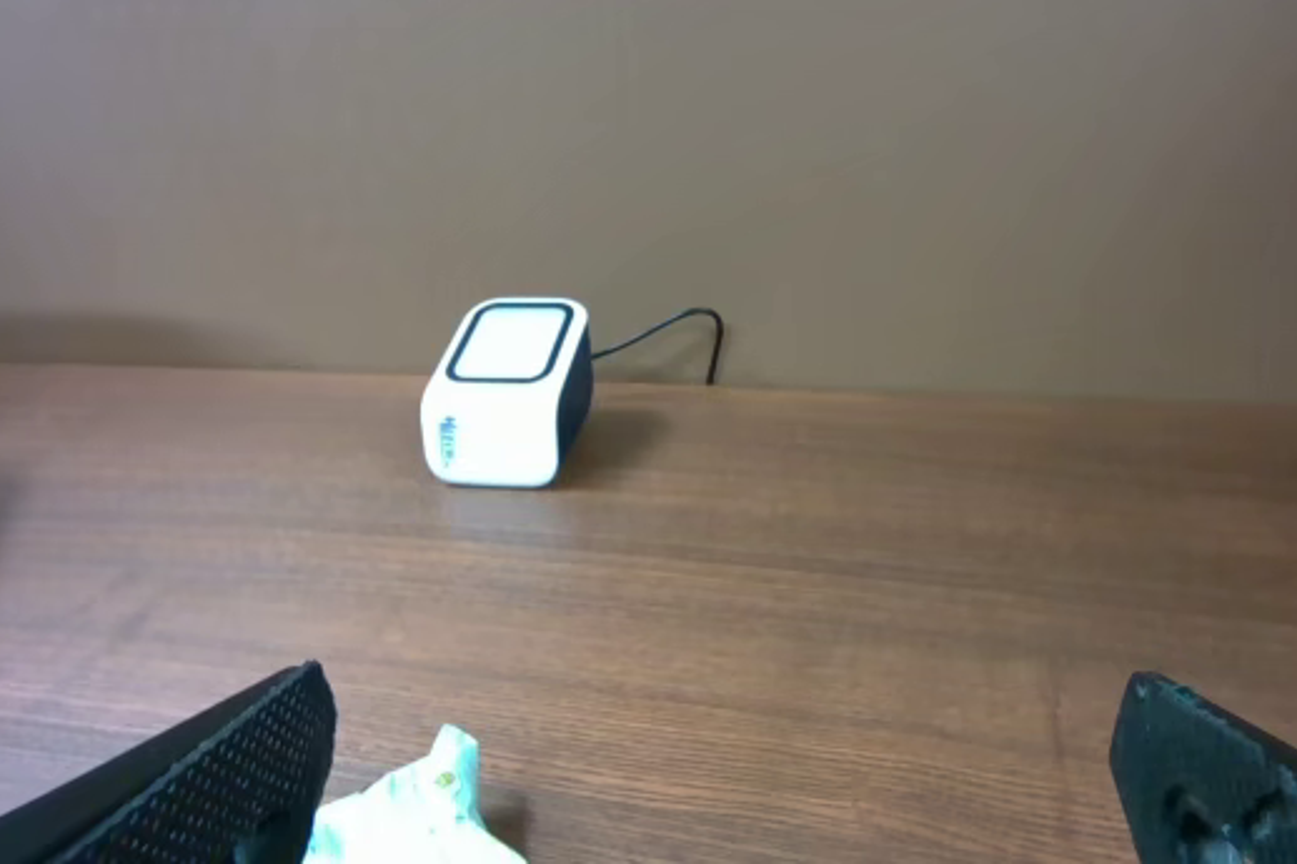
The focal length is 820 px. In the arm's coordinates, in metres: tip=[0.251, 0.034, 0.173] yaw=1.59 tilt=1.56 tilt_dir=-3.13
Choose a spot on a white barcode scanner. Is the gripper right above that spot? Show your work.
White barcode scanner: at (507, 401)
Where the gripper would land: below the picture
Offset right in the picture ≈ -0.137 m
Offset up in the picture ≈ 0.375 m
Picture right, in the arm's axes = (cos(yaw), sin(yaw)) = (cos(1.59), sin(1.59)) = (-0.019, 1.000)
Picture up, in the arm's axes = (-sin(yaw), cos(yaw)) = (-1.000, -0.019)
Move = offset right × picture right + offset up × picture up = -0.137 × (-0.019, 1.000) + 0.375 × (-1.000, -0.019) = (-0.372, -0.144) m
Goal = tip + move = (0.251, 0.034) + (-0.372, -0.144) = (-0.121, -0.110) m
Length of the move = √((-0.372)² + (-0.144)²) = 0.399 m
Lined up (within 0.02 m)? 0.399 ≥ 0.02, so no
